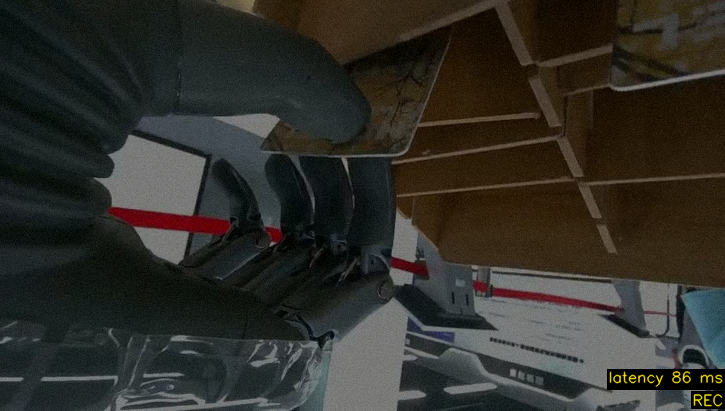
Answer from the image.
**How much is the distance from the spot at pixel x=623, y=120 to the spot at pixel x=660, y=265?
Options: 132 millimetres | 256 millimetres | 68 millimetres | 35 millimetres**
68 millimetres

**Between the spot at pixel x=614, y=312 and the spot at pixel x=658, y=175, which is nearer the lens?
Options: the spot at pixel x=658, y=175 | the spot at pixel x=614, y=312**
the spot at pixel x=658, y=175

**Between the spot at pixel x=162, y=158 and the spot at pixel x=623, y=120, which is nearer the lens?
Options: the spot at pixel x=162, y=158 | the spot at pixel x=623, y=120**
the spot at pixel x=623, y=120

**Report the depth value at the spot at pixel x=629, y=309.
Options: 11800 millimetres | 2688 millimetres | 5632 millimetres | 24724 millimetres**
2688 millimetres

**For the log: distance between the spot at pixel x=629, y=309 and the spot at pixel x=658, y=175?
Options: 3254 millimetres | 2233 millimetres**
3254 millimetres

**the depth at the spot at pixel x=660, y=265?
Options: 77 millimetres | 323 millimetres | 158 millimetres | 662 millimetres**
158 millimetres

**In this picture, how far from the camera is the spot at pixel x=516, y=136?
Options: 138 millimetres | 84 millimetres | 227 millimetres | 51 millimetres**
138 millimetres

